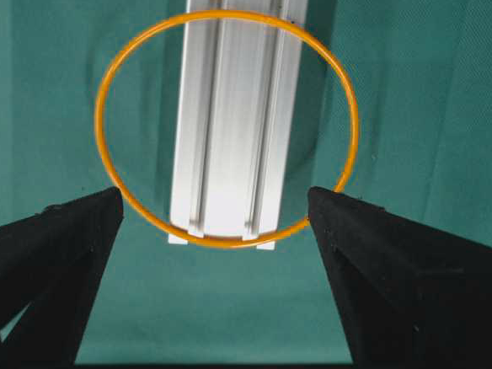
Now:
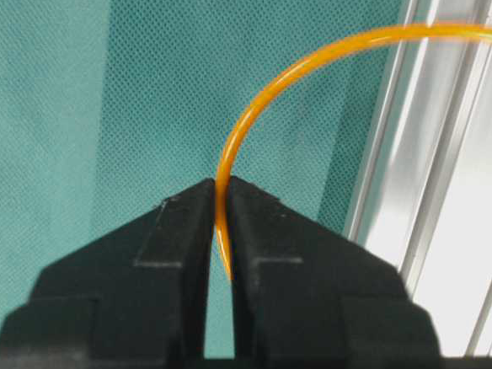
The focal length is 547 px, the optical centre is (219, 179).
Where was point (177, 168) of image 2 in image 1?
[65, 110]
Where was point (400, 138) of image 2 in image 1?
[188, 73]
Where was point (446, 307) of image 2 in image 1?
[236, 177]
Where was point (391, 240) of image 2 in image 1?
[194, 137]
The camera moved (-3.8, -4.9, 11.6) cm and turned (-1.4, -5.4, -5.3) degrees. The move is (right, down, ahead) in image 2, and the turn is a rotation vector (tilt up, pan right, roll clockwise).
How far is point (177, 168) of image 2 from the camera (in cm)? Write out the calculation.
In image 1: (65, 110)
Lens distortion: small
Without the rotation = (65, 110) rotated by (1.4, 5.4, 5.3) degrees = (126, 87)
Shift in y = 87 − 168 = -81 px
Pixels from centre = 87 − 179 = -92 px
Depth = (focal length × move down − pixels from centre × move ahead) / shift = (547 × (-4.9) − (-92) × 11.6) / (-81) = (-2680.3 − (-1067.2)) / (-81) = -1613.1 / (-81) = 19.9 cm
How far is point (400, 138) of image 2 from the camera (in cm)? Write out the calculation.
In image 1: (188, 73)
Lens distortion: small
Without the rotation = (188, 73) rotated by (1.4, 5.4, 5.3) degrees = (250, 59)
Shift in x = 250 − 400 = -150 px
Pixels from centre = 250 − 219 = 31 px
Depth = (focal length × move right − pixels from centre × move ahead) / shift = (547 × (-3.8) − 31 × 11.6) / (-150) = (-2078.6 − 359.6) / (-150) = -2438.2 / (-150) = 16.3 cm
